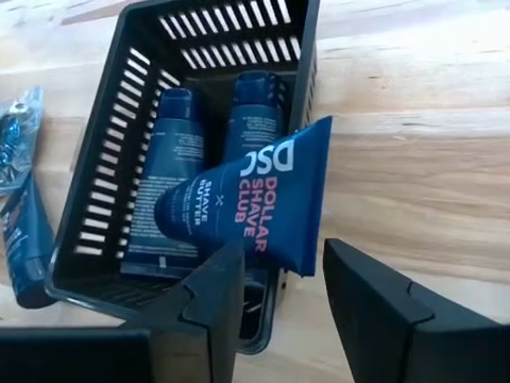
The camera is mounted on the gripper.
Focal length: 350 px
Report the distance the black basket at <112, 213> lies ahead of the fingertips along the gripper's heading.
70 millimetres
Quick one: lateral offset from the jaws to the black basket at <112, 213>?
left by 87 millimetres
